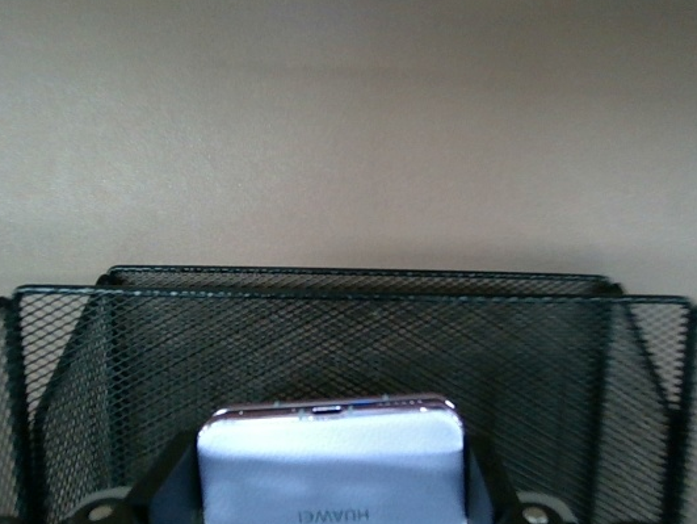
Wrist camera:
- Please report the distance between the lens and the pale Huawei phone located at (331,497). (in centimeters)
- 13.9 centimeters
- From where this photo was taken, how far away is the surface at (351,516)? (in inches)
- 5.5 inches
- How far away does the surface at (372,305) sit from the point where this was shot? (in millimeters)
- 246 millimeters
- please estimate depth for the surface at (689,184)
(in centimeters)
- 24.7 centimeters
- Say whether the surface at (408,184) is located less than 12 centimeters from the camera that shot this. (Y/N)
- N
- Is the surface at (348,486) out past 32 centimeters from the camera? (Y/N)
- N
